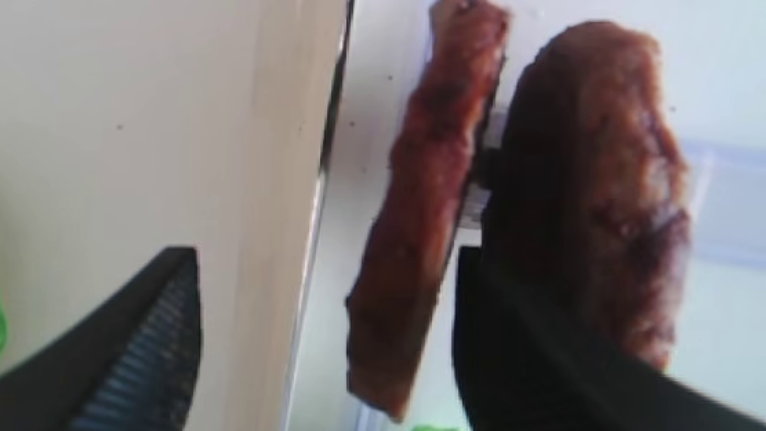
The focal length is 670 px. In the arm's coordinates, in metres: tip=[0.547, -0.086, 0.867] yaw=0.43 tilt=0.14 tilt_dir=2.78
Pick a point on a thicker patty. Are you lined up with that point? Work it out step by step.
Thicker patty: at (601, 188)
Going straight down, the gripper lands at: (352, 166)
Offset right in the picture ≈ 0.044 m
Offset up in the picture ≈ 0.024 m (measured parallel to the ground, though from here the point appears below the landing spot)
Picture right, in the arm's axes = (cos(yaw), sin(yaw)) = (cos(0.43), sin(0.43)) = (0.909, 0.417)
Picture up, in the arm's axes = (-sin(yaw), cos(yaw)) = (-0.417, 0.909)
Move = offset right · picture right + offset up · picture up = 0.044 · (0.909, 0.417) + 0.024 · (-0.417, 0.909) = (0.030, 0.040) m
Target = tip + move = (0.547, -0.086) + (0.030, 0.040) = (0.577, -0.046) m
Length of the move = √(0.030² + 0.040²) = 0.050 m
Lined up (within 0.02 m)? 0.050 ≥ 0.02, so no
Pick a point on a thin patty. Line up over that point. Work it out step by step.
Thin patty: at (424, 196)
Going straight down, the gripper lands at: (352, 166)
Offset right in the picture ≈ 0.017 m
Offset up in the picture ≈ 0.022 m (measured parallel to the ground, though from here the point appears below the landing spot)
Picture right, in the arm's axes = (cos(yaw), sin(yaw)) = (cos(0.43), sin(0.43)) = (0.909, 0.417)
Picture up, in the arm's axes = (-sin(yaw), cos(yaw)) = (-0.417, 0.909)
Move = offset right · picture right + offset up · picture up = 0.017 · (0.909, 0.417) + 0.022 · (-0.417, 0.909) = (0.006, 0.027) m
Target = tip + move = (0.547, -0.086) + (0.006, 0.027) = (0.553, -0.059) m
Length of the move = √(0.006² + 0.027²) = 0.028 m
Lined up to begin with (within 0.02 m)? 0.028 ≥ 0.02, so no
